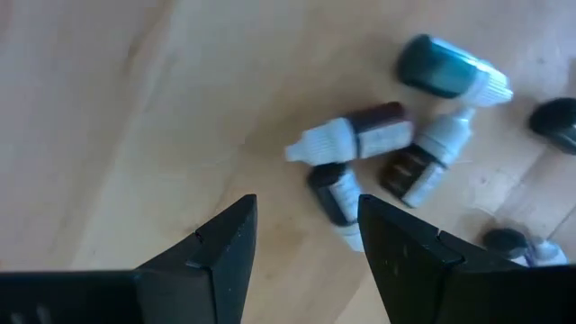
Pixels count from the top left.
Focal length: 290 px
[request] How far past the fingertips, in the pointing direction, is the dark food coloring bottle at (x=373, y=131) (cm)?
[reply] 1.3 cm
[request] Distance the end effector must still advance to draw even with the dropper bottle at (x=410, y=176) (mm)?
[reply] 17 mm
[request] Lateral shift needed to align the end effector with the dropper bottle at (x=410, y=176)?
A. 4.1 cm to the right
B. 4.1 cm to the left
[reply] A. 4.1 cm to the right
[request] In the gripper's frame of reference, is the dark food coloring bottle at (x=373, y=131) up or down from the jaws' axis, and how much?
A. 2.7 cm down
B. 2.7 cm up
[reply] B. 2.7 cm up
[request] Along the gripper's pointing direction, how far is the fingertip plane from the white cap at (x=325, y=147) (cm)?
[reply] 1.2 cm
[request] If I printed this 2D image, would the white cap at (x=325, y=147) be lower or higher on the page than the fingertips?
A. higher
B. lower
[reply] A. higher
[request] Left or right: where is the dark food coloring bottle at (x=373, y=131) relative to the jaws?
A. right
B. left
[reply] A. right
